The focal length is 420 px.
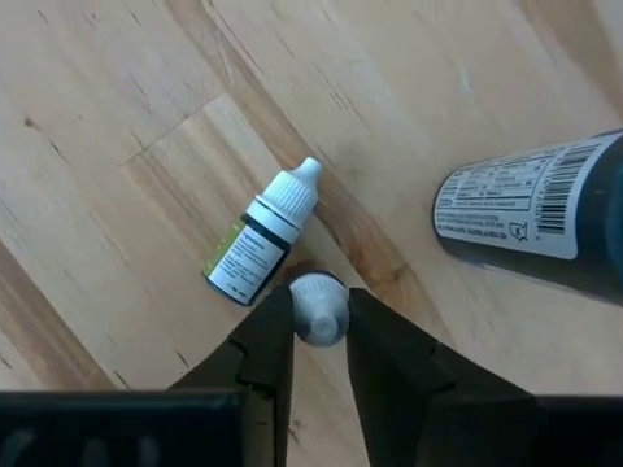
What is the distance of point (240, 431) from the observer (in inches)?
1.35

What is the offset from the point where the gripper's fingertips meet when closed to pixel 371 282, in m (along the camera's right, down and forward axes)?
(0.016, -0.003, 0.039)

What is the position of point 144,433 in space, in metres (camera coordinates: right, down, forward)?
(-0.014, 0.016, 0.033)

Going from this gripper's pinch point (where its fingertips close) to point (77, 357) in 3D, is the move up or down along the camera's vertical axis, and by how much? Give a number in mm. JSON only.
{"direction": "down", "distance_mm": 22}

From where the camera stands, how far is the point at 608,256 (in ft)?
0.23

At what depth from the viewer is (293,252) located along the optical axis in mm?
144

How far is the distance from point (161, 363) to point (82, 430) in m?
0.12

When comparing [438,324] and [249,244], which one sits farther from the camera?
[438,324]

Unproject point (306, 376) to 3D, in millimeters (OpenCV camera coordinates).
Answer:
(-2, 50, 147)

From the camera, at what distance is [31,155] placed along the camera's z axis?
0.441 feet

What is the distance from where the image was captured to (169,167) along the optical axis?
0.14 metres

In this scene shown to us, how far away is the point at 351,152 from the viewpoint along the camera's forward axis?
0.15 m

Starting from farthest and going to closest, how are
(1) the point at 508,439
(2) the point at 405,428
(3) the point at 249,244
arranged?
1. (3) the point at 249,244
2. (2) the point at 405,428
3. (1) the point at 508,439

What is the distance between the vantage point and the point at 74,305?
5.42 inches

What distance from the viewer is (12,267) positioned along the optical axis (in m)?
0.14

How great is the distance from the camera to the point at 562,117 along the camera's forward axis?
0.507 ft

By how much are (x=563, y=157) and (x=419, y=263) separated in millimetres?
68

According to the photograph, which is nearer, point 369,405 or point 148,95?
point 369,405

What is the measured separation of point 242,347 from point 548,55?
0.15m

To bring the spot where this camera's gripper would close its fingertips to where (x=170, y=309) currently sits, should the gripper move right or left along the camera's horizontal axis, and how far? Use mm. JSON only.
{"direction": "left", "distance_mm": 53}

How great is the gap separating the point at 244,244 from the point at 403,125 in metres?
0.07

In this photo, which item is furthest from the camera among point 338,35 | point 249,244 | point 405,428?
point 338,35

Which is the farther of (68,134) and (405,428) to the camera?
(68,134)

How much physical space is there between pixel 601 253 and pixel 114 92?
14.0 cm

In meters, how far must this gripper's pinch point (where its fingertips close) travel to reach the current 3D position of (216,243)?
0.05

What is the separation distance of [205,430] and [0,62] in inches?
6.06

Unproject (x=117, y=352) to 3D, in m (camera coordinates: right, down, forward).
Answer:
(-0.067, 0.041, 0.140)
